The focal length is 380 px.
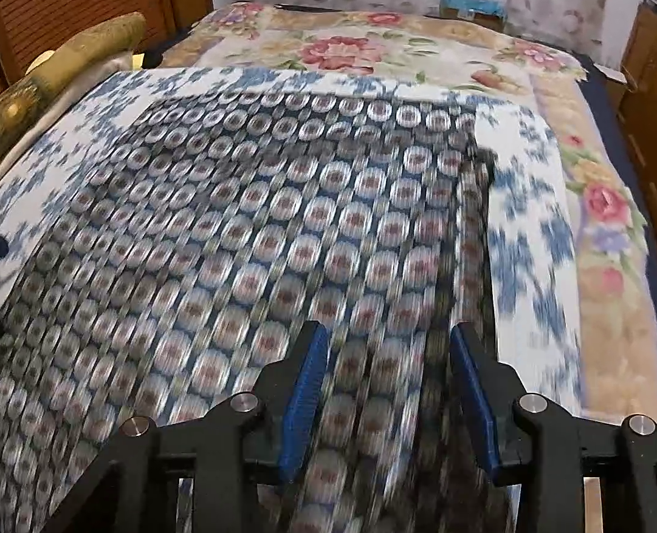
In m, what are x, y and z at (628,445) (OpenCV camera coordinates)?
(0.060, 0.040, 0.055)

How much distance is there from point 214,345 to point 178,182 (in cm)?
12.3

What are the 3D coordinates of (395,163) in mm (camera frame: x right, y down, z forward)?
(40, -62, 221)

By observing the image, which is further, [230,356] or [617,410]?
[617,410]

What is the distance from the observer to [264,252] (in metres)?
0.20

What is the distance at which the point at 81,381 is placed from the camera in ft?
0.53

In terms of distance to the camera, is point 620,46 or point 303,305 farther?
point 620,46

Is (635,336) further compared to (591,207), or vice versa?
(591,207)

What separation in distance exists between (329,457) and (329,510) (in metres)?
0.02

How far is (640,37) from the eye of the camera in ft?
3.61

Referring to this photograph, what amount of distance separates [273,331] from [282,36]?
1266 mm

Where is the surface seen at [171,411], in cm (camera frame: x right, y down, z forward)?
(-7.2, 6.5, 15.3)

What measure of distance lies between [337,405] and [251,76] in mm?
296

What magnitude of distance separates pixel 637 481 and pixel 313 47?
124.8cm

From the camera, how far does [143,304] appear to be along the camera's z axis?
0.610 ft

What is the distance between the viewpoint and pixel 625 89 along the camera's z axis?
51.05 inches

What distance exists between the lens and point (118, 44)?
1.238ft

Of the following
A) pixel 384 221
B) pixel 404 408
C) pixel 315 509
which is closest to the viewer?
pixel 315 509

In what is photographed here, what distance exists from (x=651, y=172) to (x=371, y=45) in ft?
4.11

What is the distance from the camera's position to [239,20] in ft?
3.88

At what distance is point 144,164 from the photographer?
25.2 cm

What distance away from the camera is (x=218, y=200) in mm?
223

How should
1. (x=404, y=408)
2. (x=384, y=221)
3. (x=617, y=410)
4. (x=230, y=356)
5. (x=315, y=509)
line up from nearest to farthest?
(x=315, y=509)
(x=404, y=408)
(x=230, y=356)
(x=384, y=221)
(x=617, y=410)
